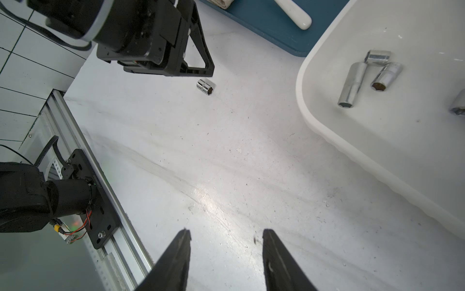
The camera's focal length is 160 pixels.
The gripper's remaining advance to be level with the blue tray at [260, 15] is 25.8 centimetres.
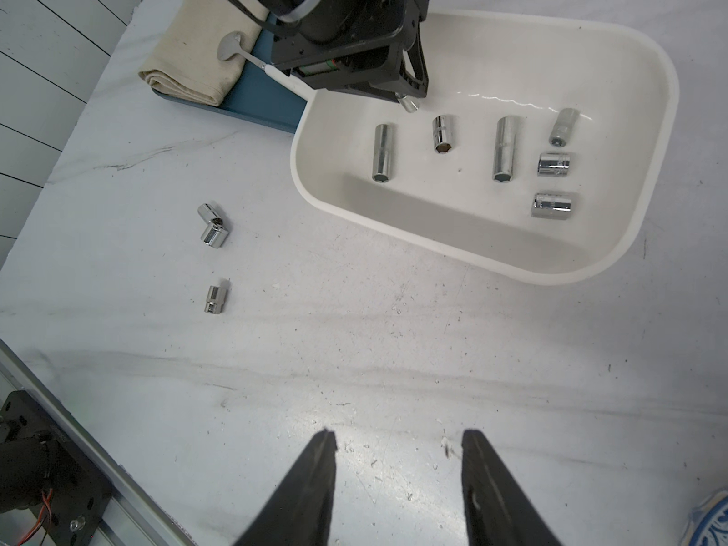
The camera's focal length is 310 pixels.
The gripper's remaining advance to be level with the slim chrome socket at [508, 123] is 22.3 centimetres.
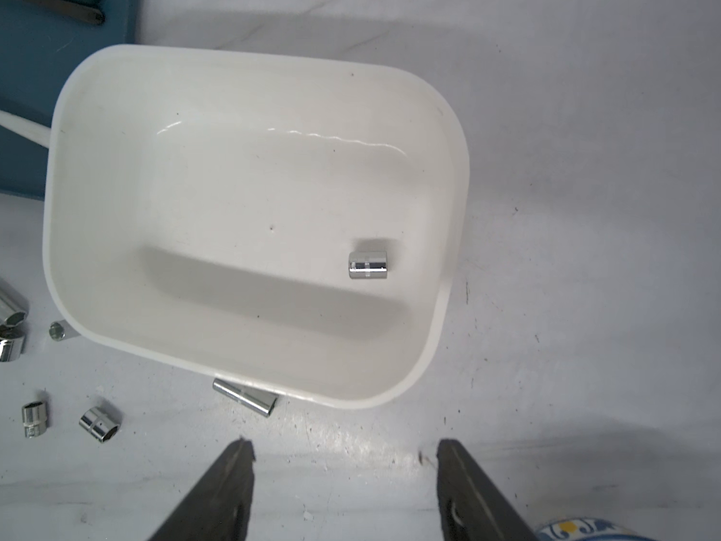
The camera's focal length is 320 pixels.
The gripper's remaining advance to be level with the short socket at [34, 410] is 13.6 centimetres.
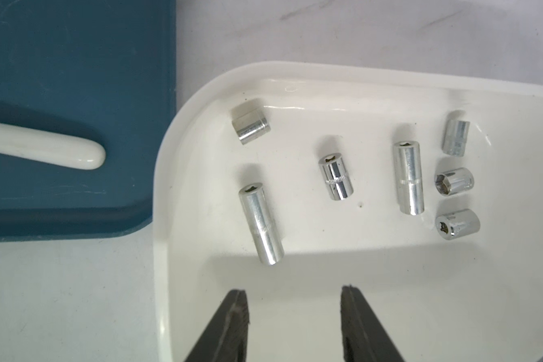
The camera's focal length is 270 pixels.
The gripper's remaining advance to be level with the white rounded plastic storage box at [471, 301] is 6.8 centimetres.
